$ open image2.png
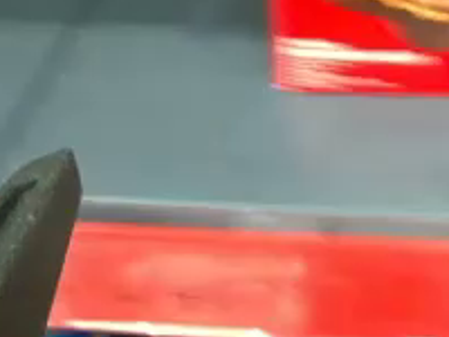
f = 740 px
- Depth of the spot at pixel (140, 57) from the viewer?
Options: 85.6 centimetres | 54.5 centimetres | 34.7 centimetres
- 34.7 centimetres
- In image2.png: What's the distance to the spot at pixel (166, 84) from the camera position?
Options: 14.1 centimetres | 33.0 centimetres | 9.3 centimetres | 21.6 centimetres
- 33.0 centimetres
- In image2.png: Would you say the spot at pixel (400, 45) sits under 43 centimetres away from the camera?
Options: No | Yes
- Yes
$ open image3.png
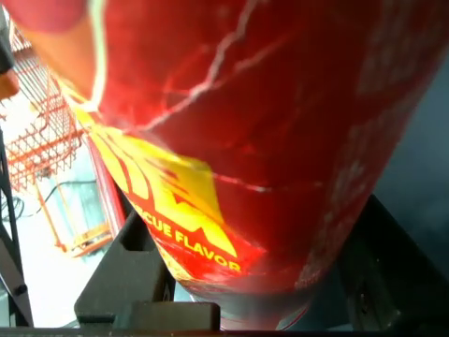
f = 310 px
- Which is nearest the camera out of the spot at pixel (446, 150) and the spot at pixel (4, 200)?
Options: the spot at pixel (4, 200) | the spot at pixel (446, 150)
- the spot at pixel (446, 150)
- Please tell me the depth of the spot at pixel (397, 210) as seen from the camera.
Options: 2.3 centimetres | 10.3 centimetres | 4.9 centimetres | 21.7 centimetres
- 21.7 centimetres
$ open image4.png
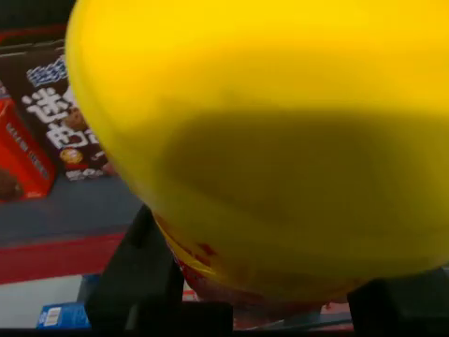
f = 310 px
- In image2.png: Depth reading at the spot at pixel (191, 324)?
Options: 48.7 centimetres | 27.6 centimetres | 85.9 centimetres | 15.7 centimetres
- 27.6 centimetres
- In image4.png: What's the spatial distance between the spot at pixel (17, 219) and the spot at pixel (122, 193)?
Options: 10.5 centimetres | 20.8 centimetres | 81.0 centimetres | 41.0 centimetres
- 10.5 centimetres
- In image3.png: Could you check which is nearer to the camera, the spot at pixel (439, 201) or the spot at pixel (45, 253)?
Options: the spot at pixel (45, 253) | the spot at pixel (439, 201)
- the spot at pixel (439, 201)
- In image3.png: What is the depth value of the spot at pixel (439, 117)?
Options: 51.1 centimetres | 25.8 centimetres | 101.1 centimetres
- 25.8 centimetres
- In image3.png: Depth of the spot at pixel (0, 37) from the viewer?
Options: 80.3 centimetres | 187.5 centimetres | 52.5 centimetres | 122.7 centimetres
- 52.5 centimetres
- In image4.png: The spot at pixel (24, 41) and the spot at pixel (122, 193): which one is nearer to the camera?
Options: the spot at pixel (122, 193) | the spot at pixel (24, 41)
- the spot at pixel (24, 41)
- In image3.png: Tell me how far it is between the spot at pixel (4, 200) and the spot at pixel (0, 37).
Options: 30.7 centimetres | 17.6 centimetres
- 30.7 centimetres
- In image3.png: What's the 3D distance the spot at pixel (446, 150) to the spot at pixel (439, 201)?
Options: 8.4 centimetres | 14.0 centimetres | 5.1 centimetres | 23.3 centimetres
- 5.1 centimetres
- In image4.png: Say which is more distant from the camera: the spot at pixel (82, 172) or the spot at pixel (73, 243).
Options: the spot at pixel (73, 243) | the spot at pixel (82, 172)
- the spot at pixel (82, 172)
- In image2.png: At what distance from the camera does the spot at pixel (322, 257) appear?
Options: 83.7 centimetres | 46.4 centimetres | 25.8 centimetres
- 25.8 centimetres
